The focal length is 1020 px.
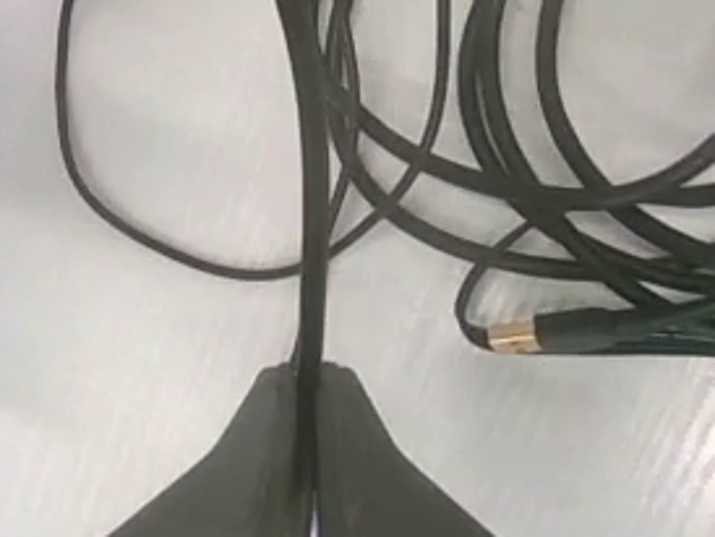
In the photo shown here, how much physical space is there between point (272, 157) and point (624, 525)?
0.143m

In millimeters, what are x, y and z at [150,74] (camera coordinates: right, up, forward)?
(-64, 61, 314)

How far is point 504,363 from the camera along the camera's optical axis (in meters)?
0.285

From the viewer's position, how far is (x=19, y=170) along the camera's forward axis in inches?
12.65

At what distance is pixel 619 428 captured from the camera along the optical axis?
0.908 feet

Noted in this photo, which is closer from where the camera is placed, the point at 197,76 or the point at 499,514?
the point at 499,514

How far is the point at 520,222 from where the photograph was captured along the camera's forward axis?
0.288m

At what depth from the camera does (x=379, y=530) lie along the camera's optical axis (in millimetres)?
87

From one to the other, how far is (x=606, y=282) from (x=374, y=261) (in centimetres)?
6.5

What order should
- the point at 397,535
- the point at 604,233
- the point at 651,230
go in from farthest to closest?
the point at 604,233 > the point at 651,230 > the point at 397,535

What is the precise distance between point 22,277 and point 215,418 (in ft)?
0.256

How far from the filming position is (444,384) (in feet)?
0.944

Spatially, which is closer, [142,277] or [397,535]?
[397,535]

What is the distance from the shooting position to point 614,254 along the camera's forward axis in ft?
0.896

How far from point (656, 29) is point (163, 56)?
0.476 feet

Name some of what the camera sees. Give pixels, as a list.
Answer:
- black cables (306,207)

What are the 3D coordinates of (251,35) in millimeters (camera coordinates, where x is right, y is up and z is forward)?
(-32, 71, 308)

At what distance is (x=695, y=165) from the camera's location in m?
0.256
